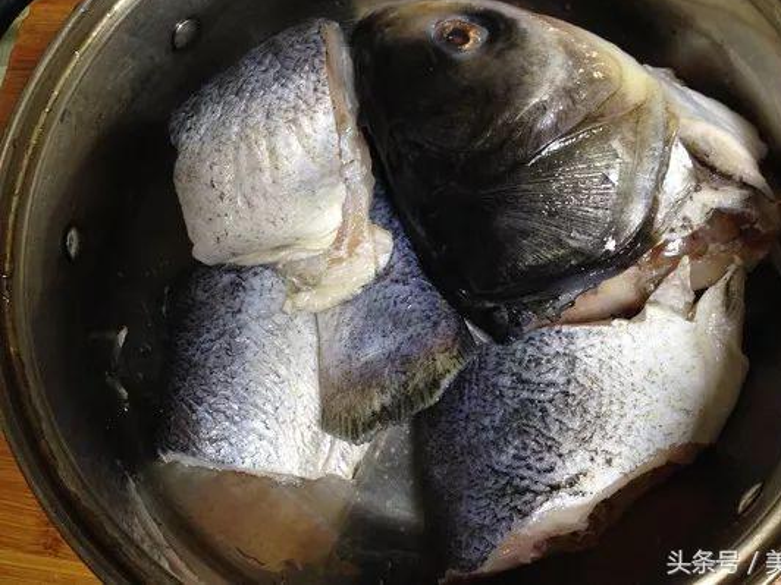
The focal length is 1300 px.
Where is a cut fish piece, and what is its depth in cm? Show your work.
Location: (577, 421)
Opposite edges: (430, 518), (742, 310)
Size in pixels = √((742 − 430)² + (518 − 310)²) = 375 px
Physical size ≈ 13.5 cm
Depth = focal length × physical size ÷ size in pixels = 1300 × 13.5 ÷ 375 = 46.8 cm
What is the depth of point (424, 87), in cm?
43.6
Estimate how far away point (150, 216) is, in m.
0.537
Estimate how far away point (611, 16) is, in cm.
52.9
